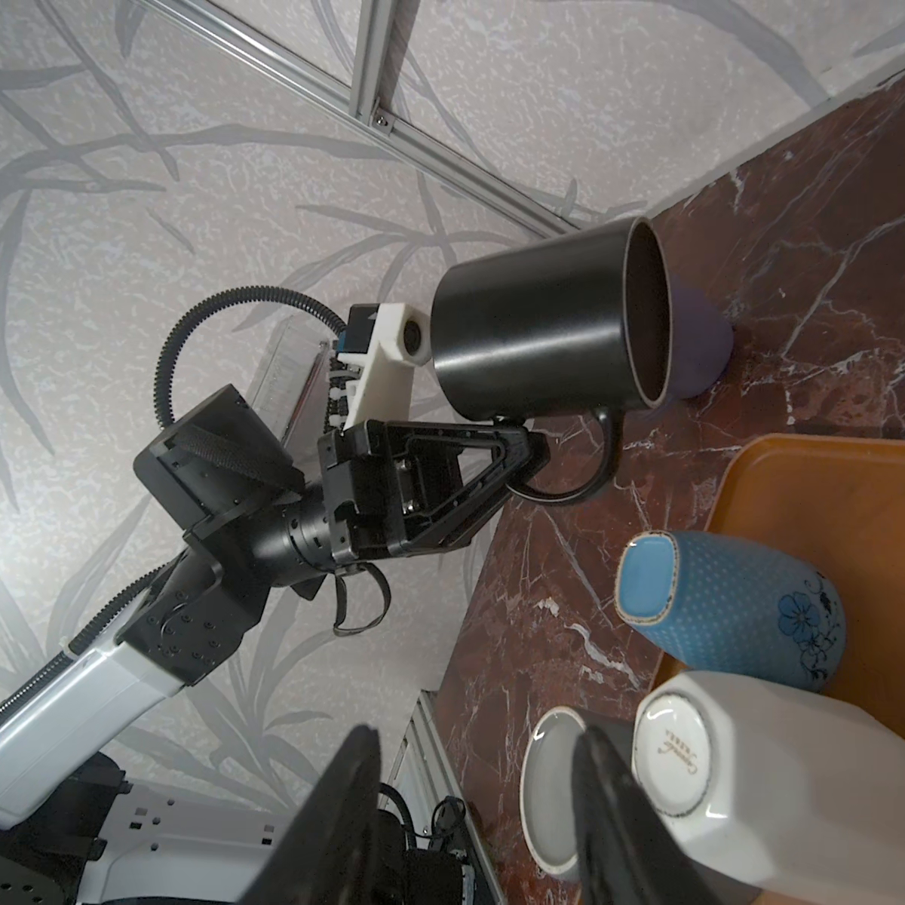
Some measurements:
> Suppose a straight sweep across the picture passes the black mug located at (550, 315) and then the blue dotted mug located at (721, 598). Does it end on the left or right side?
right
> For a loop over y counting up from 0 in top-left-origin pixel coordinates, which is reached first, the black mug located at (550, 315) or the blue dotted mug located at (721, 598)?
the black mug
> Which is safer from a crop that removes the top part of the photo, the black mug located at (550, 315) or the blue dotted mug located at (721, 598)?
the blue dotted mug
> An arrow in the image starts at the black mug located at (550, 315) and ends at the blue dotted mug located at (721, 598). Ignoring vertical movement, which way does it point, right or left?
right
